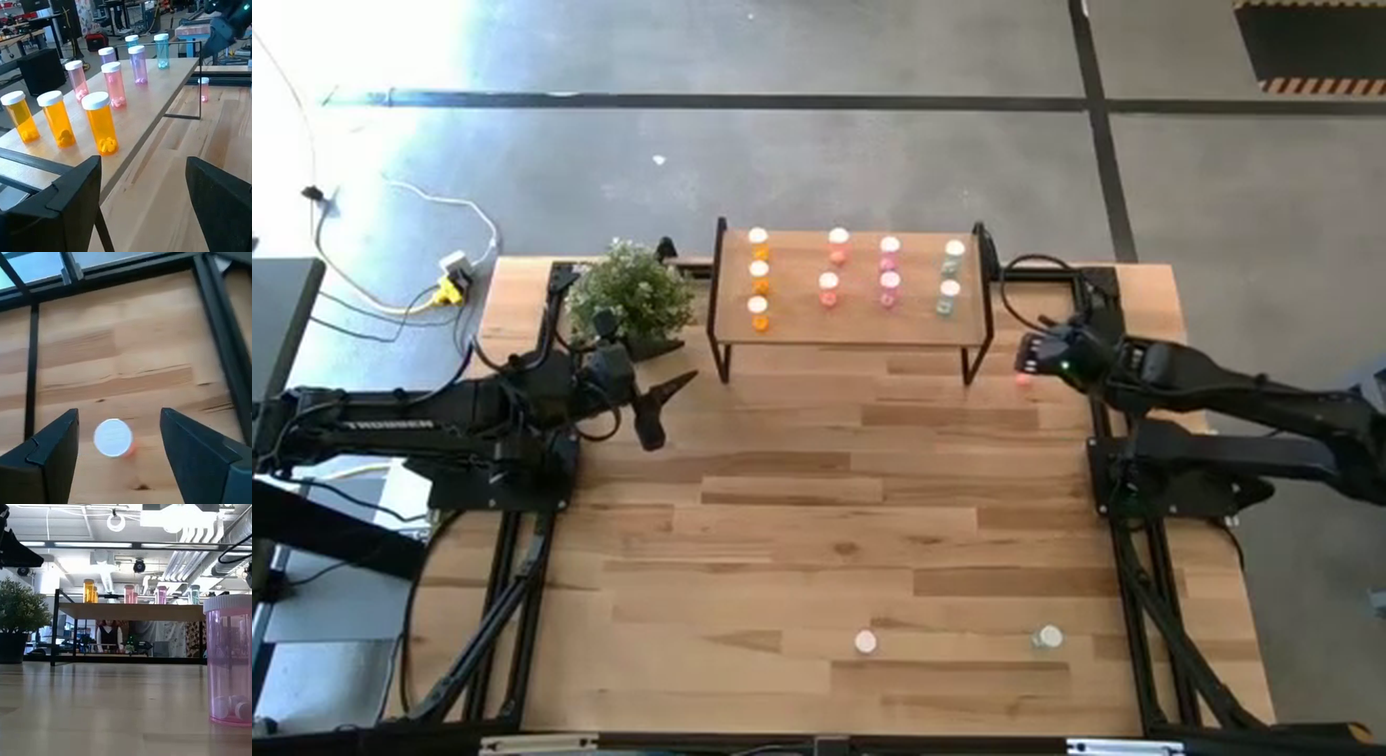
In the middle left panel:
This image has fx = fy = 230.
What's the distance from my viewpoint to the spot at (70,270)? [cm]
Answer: 26.4
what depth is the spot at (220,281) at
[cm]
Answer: 25.2
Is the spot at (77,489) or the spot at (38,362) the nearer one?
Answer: spot at (77,489)
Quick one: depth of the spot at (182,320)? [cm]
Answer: 26.4
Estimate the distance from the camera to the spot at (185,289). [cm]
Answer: 27.8
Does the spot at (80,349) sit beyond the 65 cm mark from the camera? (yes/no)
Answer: No
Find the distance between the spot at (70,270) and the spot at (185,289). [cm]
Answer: 14.0
